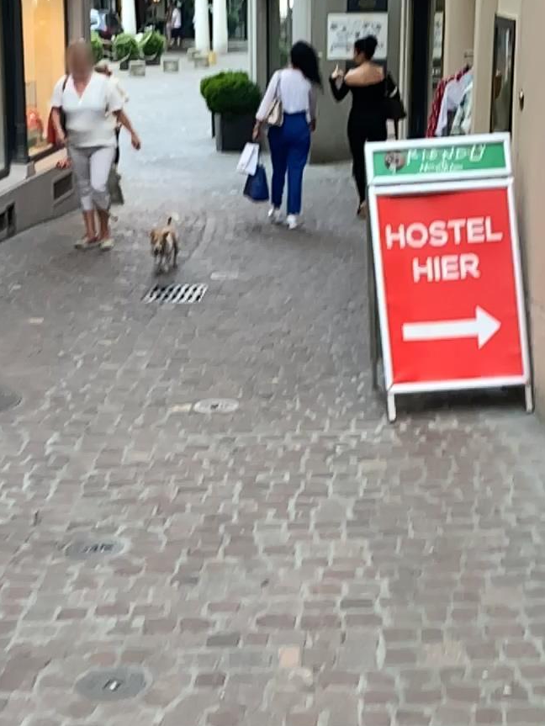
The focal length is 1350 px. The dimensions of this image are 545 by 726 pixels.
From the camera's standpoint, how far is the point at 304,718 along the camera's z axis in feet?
10.3

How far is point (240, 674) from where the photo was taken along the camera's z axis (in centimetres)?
338

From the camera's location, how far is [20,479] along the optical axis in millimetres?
4852

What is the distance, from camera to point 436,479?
4.73 meters

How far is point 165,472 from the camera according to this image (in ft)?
16.0
